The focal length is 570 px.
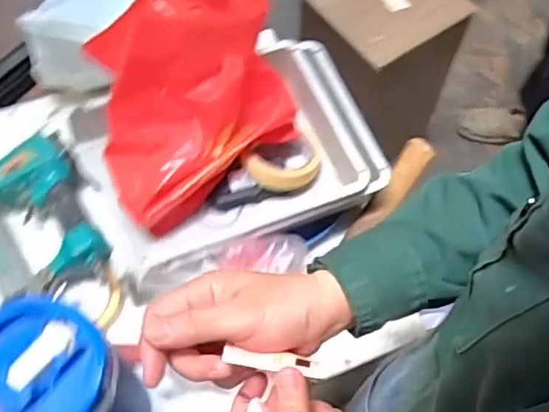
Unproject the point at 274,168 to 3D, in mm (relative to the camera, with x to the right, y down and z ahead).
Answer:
(0, -44, 709)

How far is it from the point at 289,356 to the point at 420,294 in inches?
3.91

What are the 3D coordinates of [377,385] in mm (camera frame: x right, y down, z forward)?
(106, 185, 571)

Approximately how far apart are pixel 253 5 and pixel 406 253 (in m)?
0.428

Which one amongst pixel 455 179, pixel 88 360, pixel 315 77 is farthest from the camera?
pixel 315 77

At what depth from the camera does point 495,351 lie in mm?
280

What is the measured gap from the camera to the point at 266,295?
35.9cm

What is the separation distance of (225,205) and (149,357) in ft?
1.290

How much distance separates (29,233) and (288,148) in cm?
35.6

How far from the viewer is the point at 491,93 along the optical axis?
5.381 ft

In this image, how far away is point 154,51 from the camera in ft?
1.971

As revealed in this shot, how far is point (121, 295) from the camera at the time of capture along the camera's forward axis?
2.323 ft

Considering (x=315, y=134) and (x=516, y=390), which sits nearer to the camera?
(x=516, y=390)

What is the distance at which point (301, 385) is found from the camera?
0.342 m

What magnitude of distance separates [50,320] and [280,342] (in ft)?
0.712

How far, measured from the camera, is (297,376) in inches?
13.49

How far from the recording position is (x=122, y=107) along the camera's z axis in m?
0.641

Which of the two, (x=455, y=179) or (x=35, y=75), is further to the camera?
(x=35, y=75)

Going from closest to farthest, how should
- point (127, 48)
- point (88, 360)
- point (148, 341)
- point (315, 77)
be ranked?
point (148, 341), point (88, 360), point (127, 48), point (315, 77)

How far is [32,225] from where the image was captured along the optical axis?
75.0 centimetres

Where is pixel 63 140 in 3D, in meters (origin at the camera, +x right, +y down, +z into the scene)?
(-0.274, -0.082, 0.762)

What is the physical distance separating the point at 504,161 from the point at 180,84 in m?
0.363

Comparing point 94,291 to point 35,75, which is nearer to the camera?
point 94,291
